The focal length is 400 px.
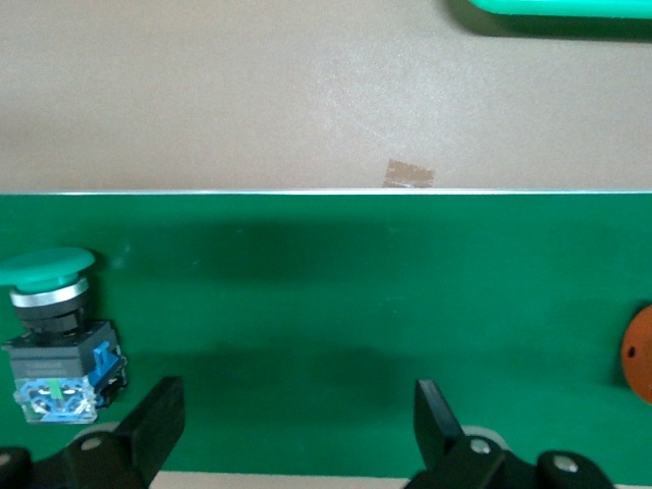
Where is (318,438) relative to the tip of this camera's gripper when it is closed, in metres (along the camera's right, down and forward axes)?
(0.005, 0.039, 0.038)

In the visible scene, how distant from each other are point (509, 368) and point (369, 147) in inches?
5.71

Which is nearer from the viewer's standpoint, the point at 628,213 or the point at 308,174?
the point at 628,213

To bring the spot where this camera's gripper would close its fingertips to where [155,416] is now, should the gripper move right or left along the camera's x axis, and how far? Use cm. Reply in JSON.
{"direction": "left", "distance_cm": 4.5}

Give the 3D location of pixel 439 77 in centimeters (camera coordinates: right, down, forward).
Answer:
(6.6, -10.0, 23.2)

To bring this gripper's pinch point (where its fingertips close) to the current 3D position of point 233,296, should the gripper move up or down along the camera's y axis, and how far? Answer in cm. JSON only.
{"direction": "up", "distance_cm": 3.5}

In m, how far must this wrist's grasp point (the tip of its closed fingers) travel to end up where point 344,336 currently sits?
0.036

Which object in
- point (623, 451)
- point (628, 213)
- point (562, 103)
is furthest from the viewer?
point (562, 103)

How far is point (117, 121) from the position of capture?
24.6 centimetres

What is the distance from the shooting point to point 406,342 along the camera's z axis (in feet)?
0.622

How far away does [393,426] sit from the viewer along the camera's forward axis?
0.198 m

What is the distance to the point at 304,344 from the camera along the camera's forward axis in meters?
0.193

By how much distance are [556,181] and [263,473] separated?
23.9 cm

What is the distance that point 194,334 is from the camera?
7.66 inches

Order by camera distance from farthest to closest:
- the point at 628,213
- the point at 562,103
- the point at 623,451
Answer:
the point at 562,103
the point at 623,451
the point at 628,213

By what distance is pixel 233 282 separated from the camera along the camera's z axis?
18.8 cm

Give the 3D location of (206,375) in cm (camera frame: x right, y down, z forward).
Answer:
(-6.2, 6.5, 19.8)

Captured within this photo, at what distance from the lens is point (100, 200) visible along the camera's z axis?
0.603ft

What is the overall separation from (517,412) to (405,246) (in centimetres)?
10.1

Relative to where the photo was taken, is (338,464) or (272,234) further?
(338,464)

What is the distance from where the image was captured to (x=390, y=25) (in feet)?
0.749

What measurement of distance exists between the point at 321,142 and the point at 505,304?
13.9 centimetres

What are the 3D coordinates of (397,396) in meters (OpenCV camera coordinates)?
(0.034, 0.075, 0.195)

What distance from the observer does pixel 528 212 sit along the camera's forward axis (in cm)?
17.5

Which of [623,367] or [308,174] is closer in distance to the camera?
[623,367]

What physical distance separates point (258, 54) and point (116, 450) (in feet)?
0.704

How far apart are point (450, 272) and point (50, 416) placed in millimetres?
194
